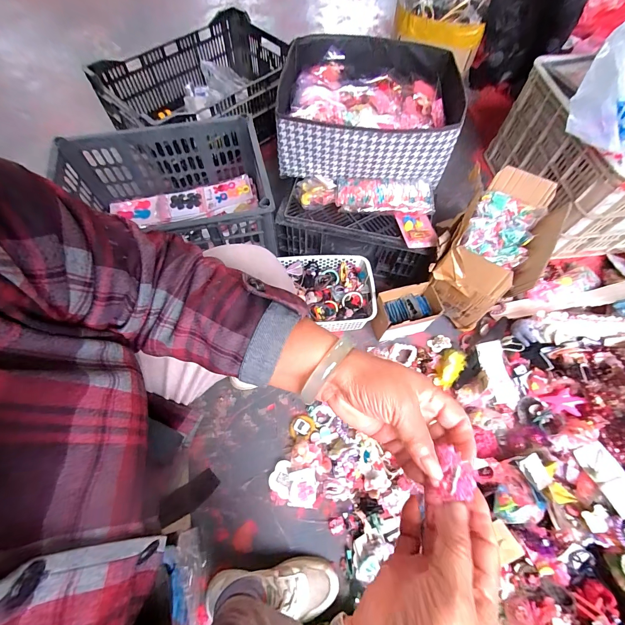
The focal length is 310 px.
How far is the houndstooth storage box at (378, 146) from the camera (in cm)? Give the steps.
Edge pixels: (275, 111), (465, 111)
True size ≈ 47.3 cm
Size in pixels = 465 - 275 = 190 px
Depth = focal length × true size / size in pixels = 310 × 47.3 / 190 = 77.2 cm
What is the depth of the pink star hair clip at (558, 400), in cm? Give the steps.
Edge pixels: (538, 396), (583, 404)
True size ≈ 10.3 cm
Size in pixels = √((583 - 538)² + (404 - 396)²) = 46 px
Depth = focal length × true size / size in pixels = 310 × 10.3 / 46 = 69.4 cm
